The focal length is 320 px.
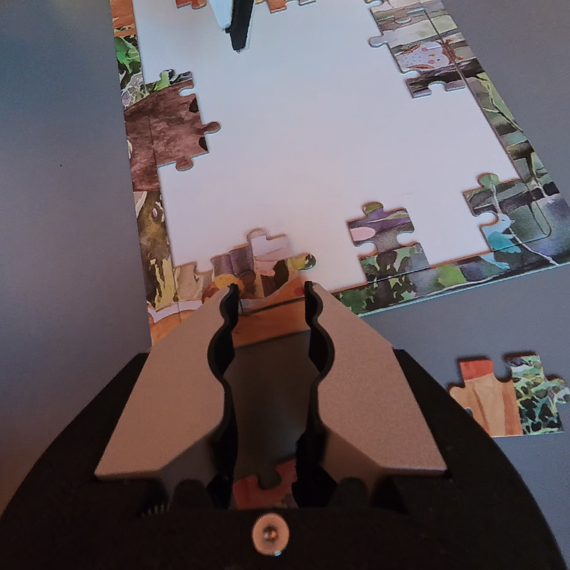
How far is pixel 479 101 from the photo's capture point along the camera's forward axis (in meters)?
0.19

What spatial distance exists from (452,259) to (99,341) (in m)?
0.18

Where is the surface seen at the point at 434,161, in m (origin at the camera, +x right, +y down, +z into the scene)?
(0.081, -0.065, 0.180)

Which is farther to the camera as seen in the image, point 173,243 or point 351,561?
point 173,243

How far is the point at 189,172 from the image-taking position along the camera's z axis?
0.619 ft

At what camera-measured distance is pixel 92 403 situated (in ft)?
0.24

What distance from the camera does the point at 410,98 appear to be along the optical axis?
19.8 centimetres

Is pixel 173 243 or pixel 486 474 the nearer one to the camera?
pixel 486 474

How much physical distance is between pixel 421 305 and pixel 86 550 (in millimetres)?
146

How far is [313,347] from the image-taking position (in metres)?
0.11

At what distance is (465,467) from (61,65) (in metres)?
0.32

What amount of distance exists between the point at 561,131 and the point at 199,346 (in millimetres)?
219

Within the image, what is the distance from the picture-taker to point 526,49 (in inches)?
8.13

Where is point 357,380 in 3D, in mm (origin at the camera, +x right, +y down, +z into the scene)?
(19, 26, 82)

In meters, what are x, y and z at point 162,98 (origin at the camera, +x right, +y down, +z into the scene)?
(-0.078, -0.117, 0.212)

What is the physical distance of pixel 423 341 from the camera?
144mm

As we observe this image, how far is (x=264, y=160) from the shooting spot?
0.19 meters

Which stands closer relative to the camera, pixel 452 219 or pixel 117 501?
pixel 117 501

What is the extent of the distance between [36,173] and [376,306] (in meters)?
0.21

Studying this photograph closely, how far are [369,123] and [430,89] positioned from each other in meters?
0.04

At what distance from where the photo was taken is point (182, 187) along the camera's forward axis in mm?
185
